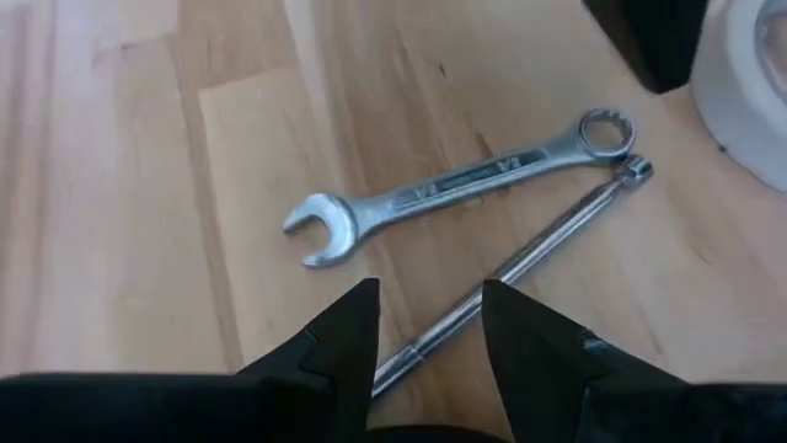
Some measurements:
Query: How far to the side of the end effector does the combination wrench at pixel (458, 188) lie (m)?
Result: Right by 0.012 metres.
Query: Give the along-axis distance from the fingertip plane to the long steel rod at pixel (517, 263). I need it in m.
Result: 0.026 metres.
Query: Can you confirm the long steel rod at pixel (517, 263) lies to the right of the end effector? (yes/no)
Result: Yes.
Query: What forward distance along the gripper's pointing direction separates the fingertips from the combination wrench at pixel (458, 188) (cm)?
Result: 4.4 centimetres.
